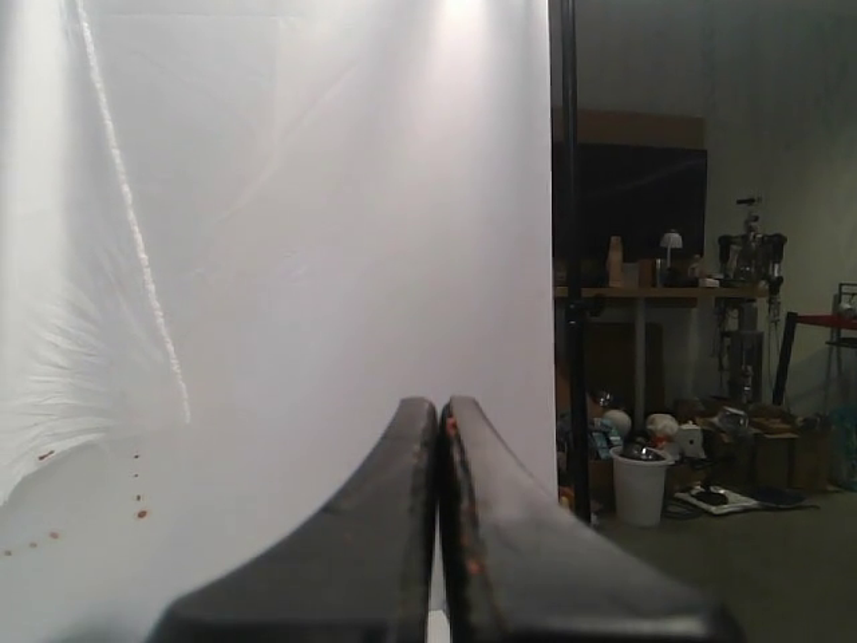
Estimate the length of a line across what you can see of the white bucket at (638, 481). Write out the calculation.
Real size ≈ 28.0 cm
Opposite edges: (633, 524), (641, 461)
Size in the image = sqrt((641 - 633)^2 + (524 - 461)^2) = 64 px
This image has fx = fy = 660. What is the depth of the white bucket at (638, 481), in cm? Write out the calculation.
Distance from the camera = focal length * real size / size in the image = 660 * 28.0 / 64 = 288.8 cm
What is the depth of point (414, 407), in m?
0.11
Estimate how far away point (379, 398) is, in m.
0.71
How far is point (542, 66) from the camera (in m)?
0.72
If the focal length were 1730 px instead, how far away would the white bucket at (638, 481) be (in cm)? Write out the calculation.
Distance from the camera = focal length * real size / size in the image = 1730 * 28.0 / 64 = 756.9 cm
